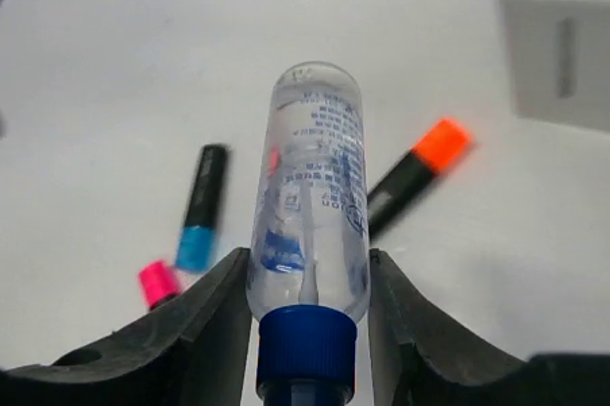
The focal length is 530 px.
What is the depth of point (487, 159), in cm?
35.4
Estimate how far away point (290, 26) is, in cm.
46.0
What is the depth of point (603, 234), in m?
0.312
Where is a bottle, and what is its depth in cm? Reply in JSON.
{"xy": [308, 275], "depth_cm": 12.3}
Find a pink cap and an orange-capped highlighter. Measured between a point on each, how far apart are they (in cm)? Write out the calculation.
Pink cap: pixel (158, 279), depth ~ 40.5 cm
Orange-capped highlighter: pixel (446, 143), depth ~ 35.3 cm
Difference across the image ~ 23.1 cm
Depth difference = 40.5 - 35.3 = 5.2 cm
Straight-line distance = sqrt(difference across the image**2 + depth difference**2) = sqrt(23.1**2 + 5.2**2) = 23.7 cm
